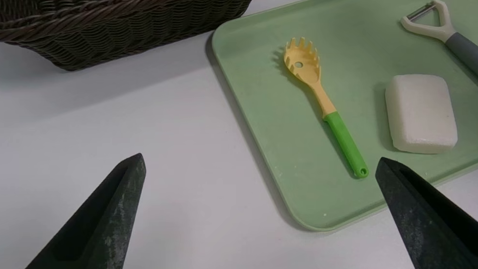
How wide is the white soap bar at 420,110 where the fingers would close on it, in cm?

6.4 cm

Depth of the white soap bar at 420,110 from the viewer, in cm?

32.0 cm

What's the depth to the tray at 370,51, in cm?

37.7 cm

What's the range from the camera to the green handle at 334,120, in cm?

32.8 cm

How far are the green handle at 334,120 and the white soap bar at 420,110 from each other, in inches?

3.5 in

